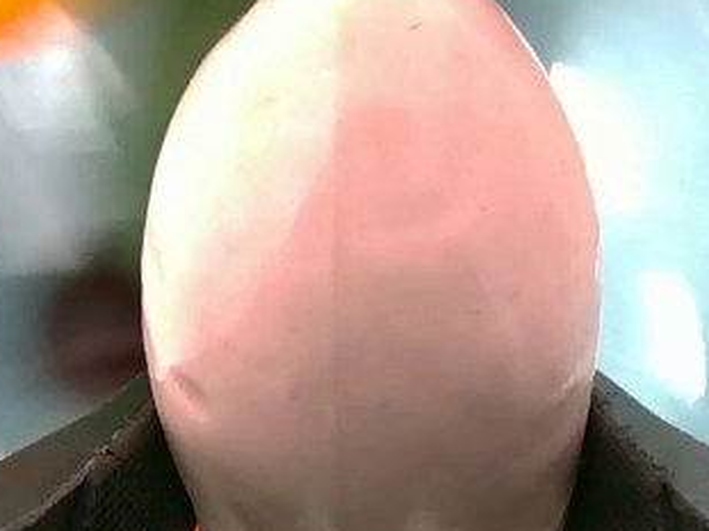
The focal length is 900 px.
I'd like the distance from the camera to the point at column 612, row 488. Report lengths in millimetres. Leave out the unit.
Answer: 116
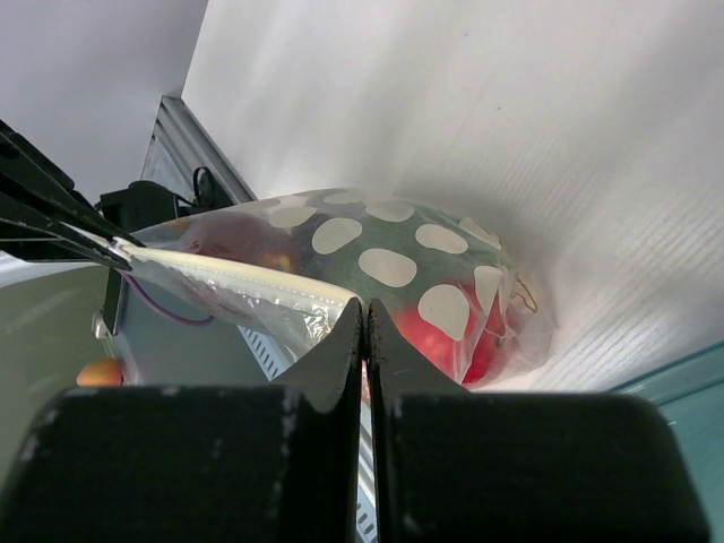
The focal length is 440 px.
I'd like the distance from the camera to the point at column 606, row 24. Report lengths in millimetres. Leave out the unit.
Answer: 279
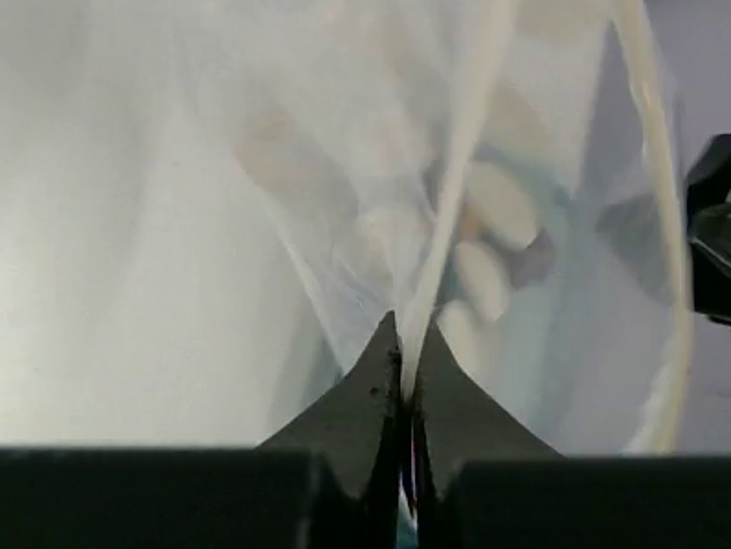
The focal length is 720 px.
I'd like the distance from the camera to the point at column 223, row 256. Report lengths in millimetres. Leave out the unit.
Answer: 493
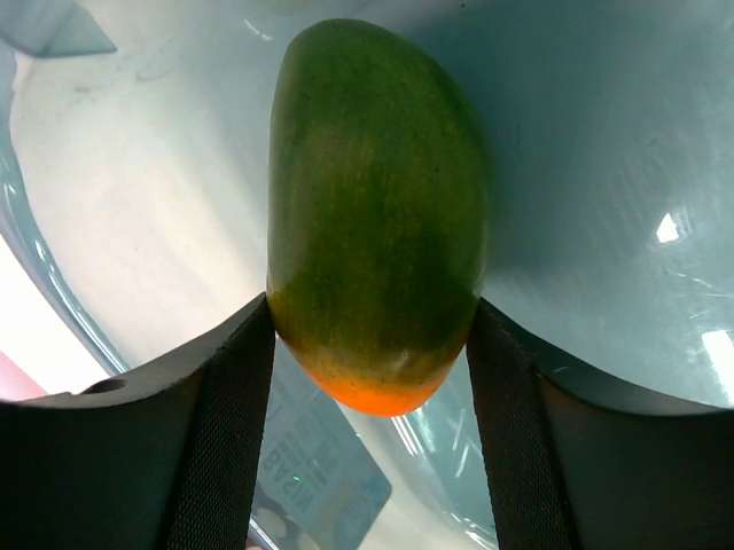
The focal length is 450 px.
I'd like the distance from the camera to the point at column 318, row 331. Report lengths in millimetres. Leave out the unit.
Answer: 123
